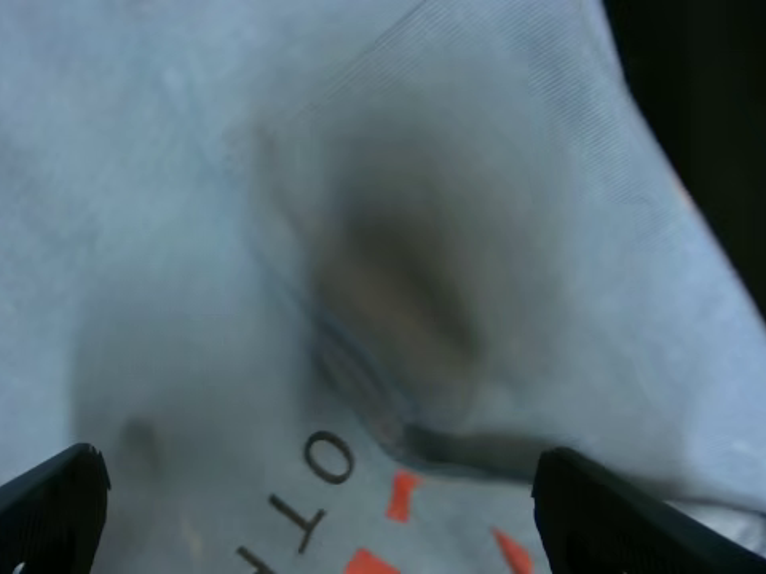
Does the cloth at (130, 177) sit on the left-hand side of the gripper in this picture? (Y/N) Y
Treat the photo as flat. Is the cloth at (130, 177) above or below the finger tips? above
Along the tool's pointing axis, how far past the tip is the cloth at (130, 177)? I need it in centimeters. 3.1 centimeters
